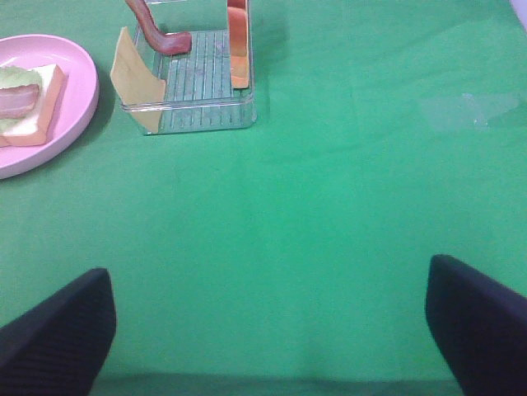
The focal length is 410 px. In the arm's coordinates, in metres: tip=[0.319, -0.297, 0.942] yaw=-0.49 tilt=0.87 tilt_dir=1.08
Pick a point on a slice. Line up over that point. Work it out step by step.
Slice: pixel (30, 131)
Spot straight below the gripper: (257, 364)
Error right in the image ~ -0.229 m
Error up in the image ~ 0.219 m
Image right, in the arm's axes = (cos(yaw), sin(yaw)) = (cos(-0.49), sin(-0.49)) = (0.882, -0.471)
Image up, in the arm's axes = (-sin(yaw), cos(yaw)) = (0.471, 0.882)
Move = error right * image right + error up * image up = -0.229 * (0.882, -0.471) + 0.219 * (0.471, 0.882) = (-0.099, 0.301) m
Goal = tip + move = (0.319, -0.297) + (-0.099, 0.301) = (0.220, 0.004) m
Distance to move = sqrt((-0.099)**2 + 0.301**2) = 0.317 m
Lined up before the move (within 0.02 m)? 0.317 >= 0.02, so no
